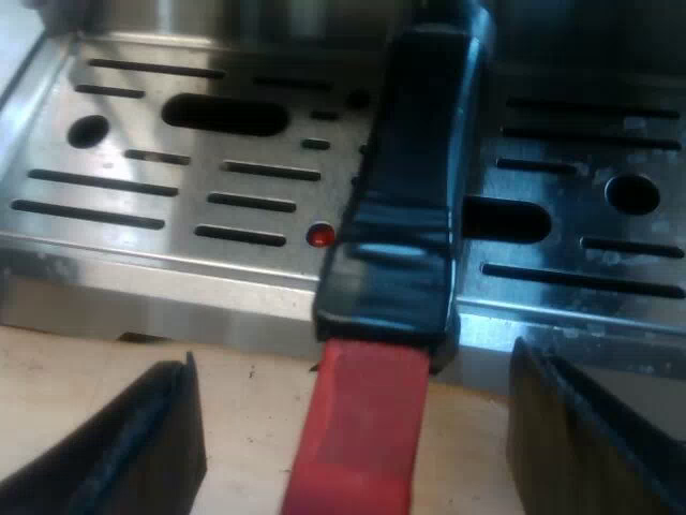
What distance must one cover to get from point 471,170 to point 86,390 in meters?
0.187

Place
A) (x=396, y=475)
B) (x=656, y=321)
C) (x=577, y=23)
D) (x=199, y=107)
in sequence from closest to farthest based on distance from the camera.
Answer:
1. (x=396, y=475)
2. (x=656, y=321)
3. (x=577, y=23)
4. (x=199, y=107)

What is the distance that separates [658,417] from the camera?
0.227 metres

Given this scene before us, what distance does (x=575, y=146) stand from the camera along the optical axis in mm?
254

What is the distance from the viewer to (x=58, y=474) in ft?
0.248

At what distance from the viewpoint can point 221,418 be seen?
273 mm

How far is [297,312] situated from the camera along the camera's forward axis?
23.6cm

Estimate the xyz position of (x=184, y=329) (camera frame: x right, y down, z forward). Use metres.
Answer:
(-0.066, 0.024, 0.258)

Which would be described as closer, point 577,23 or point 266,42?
point 577,23

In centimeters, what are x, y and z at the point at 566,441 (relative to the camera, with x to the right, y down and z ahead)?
(3.1, 2.5, 9.4)

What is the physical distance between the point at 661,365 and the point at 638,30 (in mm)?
128

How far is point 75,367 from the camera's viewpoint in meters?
0.291

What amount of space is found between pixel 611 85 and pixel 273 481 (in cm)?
20.7

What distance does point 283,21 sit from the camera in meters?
0.283

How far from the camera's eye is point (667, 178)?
0.796 ft

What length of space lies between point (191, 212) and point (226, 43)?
91 millimetres

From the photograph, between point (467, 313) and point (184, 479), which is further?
point (467, 313)

